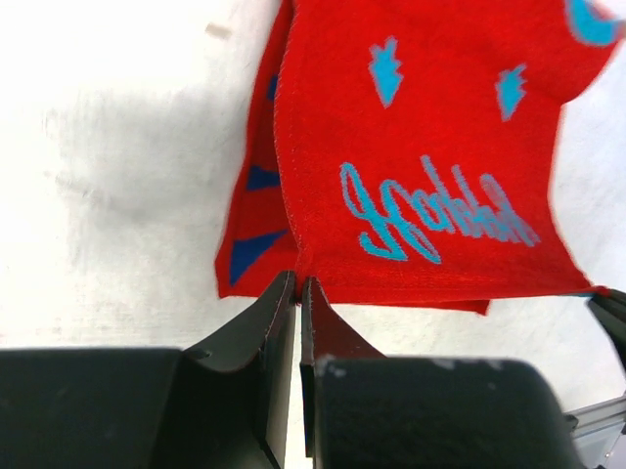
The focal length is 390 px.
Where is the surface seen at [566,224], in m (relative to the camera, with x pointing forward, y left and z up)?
(0.382, -0.257, 0.015)

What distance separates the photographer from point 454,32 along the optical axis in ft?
0.796

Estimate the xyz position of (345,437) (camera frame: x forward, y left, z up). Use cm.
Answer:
(2.9, -0.3, -1.5)

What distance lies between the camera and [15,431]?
30 millimetres

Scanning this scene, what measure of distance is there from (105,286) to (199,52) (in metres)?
0.134

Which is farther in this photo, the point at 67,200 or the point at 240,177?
the point at 240,177

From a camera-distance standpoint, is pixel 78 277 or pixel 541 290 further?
pixel 541 290

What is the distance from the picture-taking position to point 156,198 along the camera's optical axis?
206 millimetres

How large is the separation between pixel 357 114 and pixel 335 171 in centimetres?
3.8

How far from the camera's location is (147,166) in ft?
0.652

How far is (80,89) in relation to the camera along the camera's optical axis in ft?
0.574

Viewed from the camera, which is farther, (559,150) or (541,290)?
(559,150)

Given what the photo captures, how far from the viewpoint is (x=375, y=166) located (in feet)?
0.763

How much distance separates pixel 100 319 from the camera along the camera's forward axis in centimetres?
21.5

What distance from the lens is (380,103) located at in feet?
0.768

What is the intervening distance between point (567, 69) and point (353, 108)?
0.184 m

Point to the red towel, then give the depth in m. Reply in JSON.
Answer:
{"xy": [430, 147], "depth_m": 0.254}

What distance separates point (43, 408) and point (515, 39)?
316 millimetres
